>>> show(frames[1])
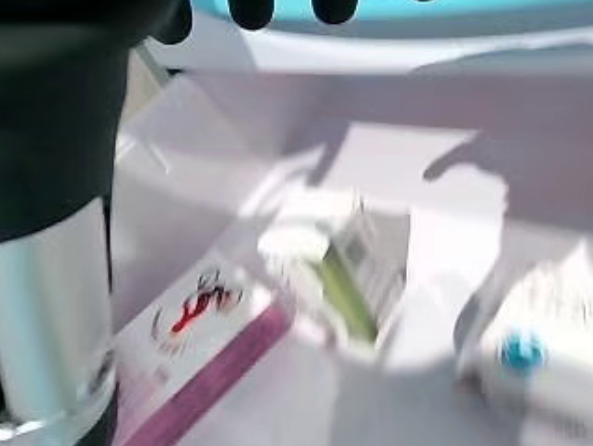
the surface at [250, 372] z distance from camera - 31.7 centimeters.
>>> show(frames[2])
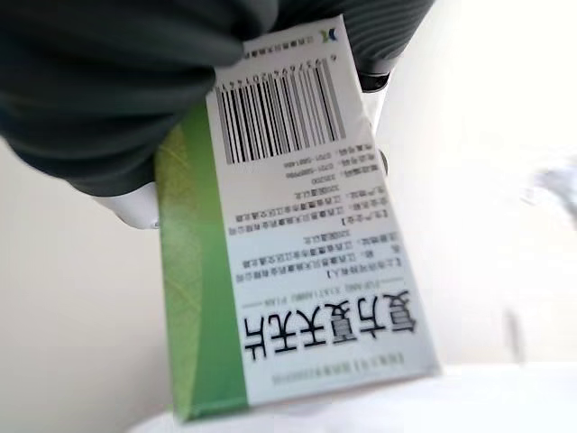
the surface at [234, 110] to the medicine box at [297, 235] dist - 3.5 centimeters.
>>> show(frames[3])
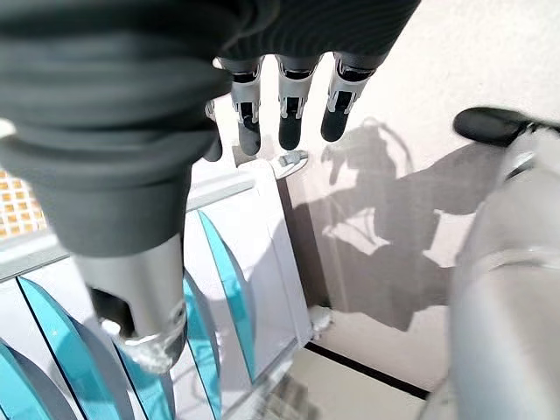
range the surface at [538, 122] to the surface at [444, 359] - 69.2 centimeters.
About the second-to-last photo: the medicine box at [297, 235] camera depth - 6.1 centimeters.
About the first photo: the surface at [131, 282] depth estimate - 37.2 centimeters.
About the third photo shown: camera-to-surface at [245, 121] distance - 15.9 centimeters.
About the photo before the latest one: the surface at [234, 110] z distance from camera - 6.9 centimeters.
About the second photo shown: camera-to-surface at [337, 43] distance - 6.8 centimeters.
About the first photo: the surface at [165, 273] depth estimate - 38.4 centimeters.
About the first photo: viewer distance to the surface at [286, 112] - 42.7 centimeters.
